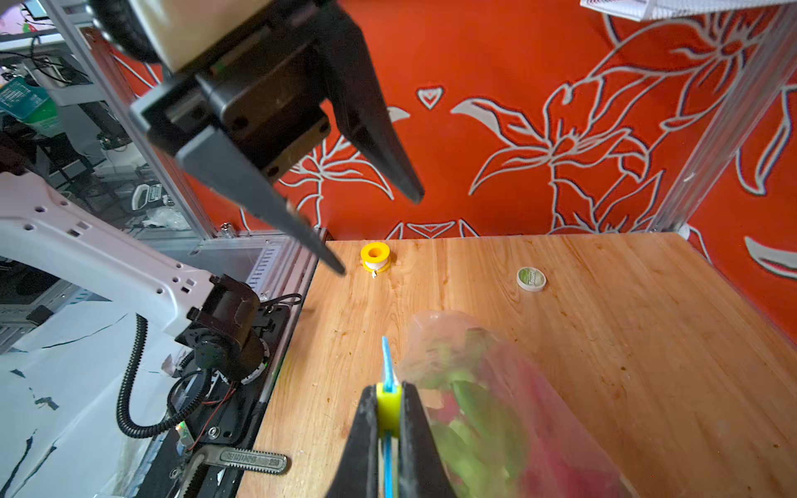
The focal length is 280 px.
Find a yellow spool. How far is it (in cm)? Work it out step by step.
Pixel: (375, 255)
Endpoints: (375, 242), (375, 272)
Apparent span = 272 - 242 = 30 px
Physical span: about 6.0 cm
Distance = focal length * physical span / apparent span = 280 * 6.0 / 30 = 56.0 cm
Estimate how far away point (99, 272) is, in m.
0.27
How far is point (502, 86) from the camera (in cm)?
45.9
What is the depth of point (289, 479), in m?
0.33
